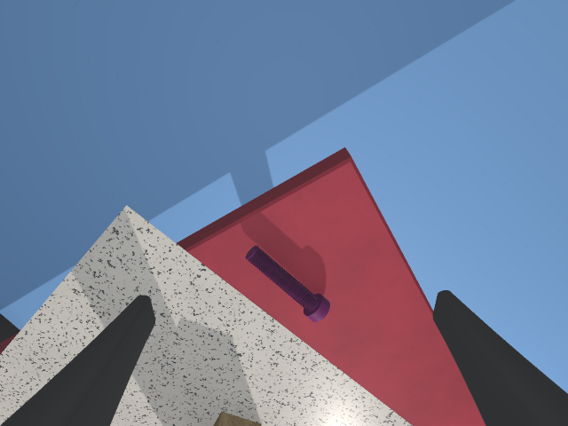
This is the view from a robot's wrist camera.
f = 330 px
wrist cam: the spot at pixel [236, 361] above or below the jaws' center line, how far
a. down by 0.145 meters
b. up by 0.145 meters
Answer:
a.
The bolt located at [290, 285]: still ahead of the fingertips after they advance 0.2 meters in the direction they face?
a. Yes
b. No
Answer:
b.
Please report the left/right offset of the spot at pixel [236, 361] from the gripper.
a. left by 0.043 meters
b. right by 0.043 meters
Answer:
a.
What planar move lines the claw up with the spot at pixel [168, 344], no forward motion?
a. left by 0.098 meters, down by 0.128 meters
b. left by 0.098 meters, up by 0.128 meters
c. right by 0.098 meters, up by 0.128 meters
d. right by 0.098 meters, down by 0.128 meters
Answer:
a.
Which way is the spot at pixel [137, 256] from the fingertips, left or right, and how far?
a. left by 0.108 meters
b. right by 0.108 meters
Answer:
a.
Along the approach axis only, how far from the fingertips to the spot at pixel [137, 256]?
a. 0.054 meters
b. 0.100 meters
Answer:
b.
